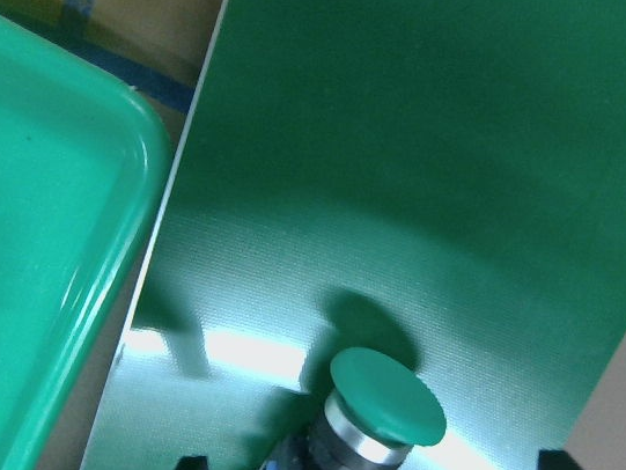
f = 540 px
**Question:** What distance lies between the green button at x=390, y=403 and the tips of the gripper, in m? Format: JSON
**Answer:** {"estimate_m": 0.025}

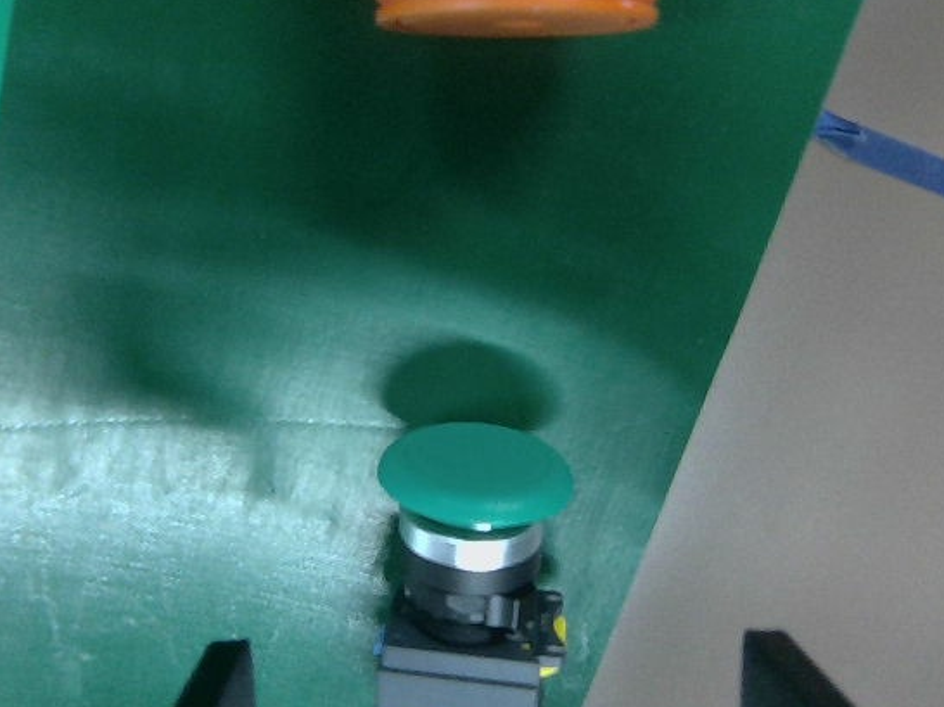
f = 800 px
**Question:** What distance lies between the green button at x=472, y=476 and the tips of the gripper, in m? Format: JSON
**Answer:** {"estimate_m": 0.036}

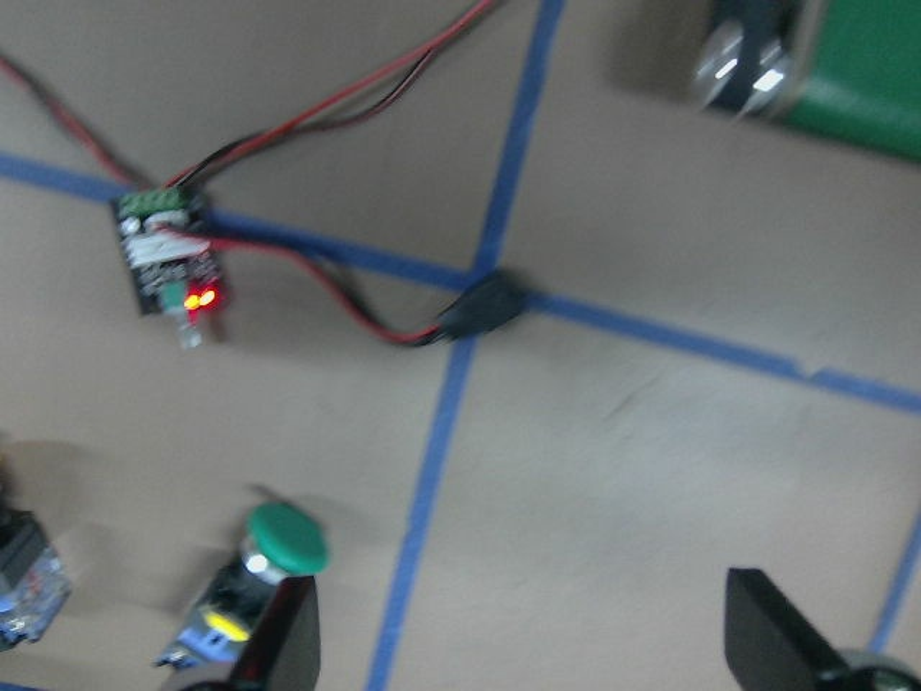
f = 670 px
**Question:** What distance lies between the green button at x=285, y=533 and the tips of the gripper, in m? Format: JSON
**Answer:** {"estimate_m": 0.149}

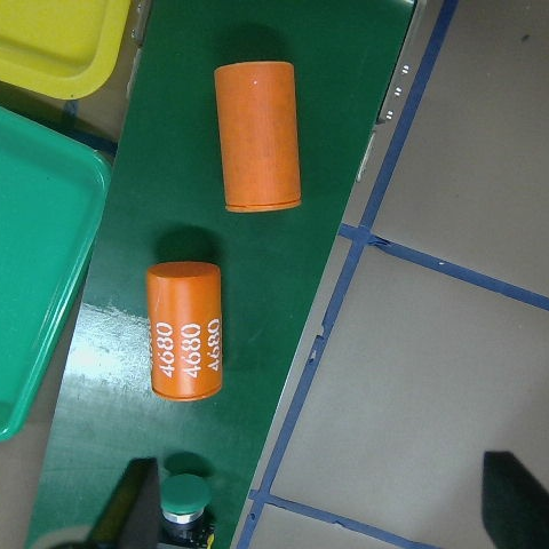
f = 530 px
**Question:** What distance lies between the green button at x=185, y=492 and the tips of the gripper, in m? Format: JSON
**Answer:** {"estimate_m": 0.241}

